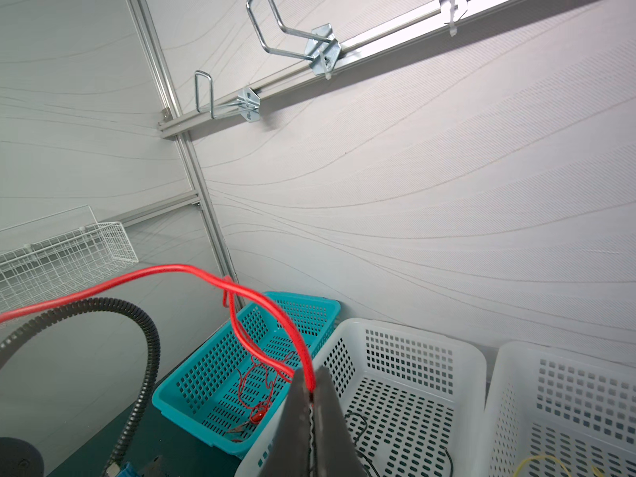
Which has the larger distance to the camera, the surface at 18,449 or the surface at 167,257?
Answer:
The surface at 167,257.
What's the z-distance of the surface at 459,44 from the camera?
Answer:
35.8 centimeters.
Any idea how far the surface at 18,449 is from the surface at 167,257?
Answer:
60.3 centimeters.
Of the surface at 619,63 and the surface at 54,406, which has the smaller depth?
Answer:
The surface at 619,63.
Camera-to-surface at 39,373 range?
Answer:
53.8 centimeters.
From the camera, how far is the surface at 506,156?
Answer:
37.9 centimeters.
